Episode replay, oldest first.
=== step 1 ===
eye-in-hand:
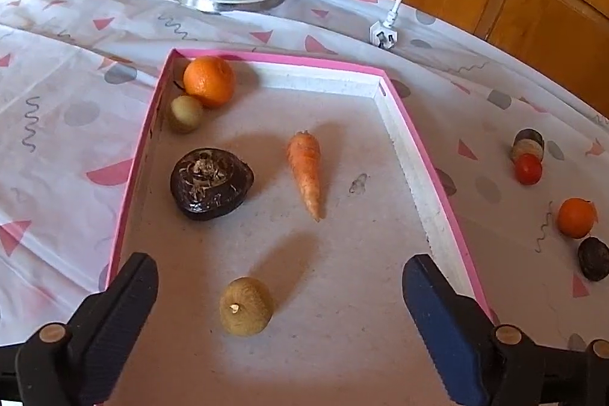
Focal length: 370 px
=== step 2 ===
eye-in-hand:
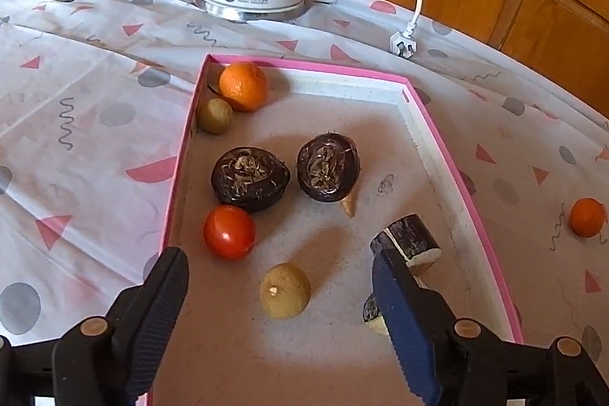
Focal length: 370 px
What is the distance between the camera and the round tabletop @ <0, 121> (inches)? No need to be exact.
10 inches

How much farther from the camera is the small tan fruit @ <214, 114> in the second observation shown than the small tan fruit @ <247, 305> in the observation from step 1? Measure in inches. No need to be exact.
4 inches

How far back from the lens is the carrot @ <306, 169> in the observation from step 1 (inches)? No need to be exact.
9 inches

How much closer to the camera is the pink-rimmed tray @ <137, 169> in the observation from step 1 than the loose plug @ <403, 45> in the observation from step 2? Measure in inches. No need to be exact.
9 inches

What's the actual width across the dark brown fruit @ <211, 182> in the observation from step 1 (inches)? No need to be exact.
2 inches

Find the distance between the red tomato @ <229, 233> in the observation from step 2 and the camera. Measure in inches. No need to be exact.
7 inches

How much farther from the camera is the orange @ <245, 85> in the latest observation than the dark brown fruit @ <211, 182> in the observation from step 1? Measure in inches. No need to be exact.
3 inches

